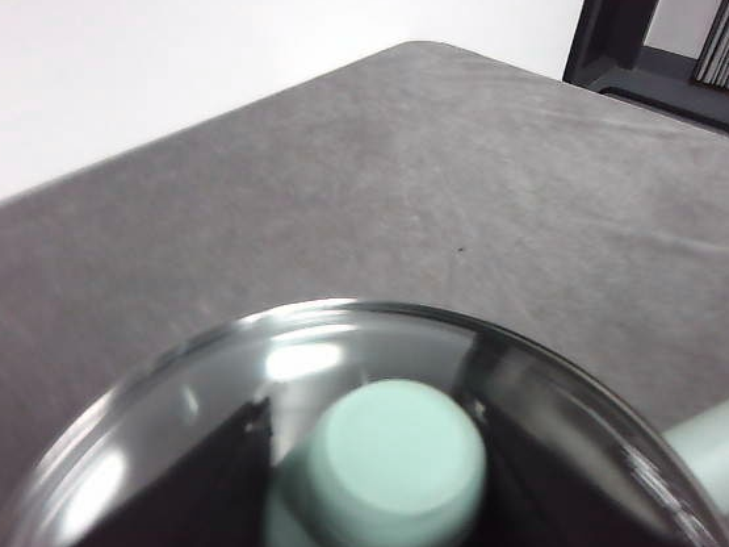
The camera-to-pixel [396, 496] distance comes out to 8.0 centimeters.
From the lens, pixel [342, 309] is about 18.1 centimeters away.
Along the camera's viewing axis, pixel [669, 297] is 42.9 centimeters out.
